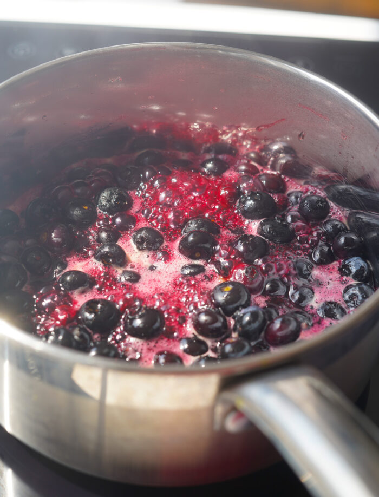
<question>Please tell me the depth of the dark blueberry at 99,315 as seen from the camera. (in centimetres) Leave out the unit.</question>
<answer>26.3</answer>
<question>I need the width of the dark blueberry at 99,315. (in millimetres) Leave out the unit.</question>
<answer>14</answer>
